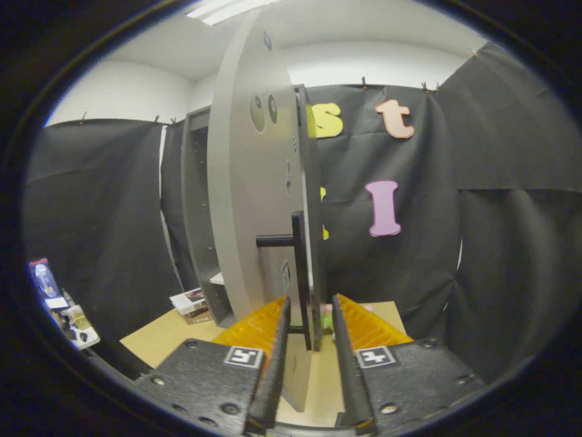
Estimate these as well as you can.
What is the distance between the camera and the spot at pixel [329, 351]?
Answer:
Roughly 20.8 inches from the viewpoint.
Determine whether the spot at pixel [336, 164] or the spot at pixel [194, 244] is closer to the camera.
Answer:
Going with the spot at pixel [194, 244].
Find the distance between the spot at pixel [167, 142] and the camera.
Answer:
The spot at pixel [167, 142] sits about 46.2 inches away.
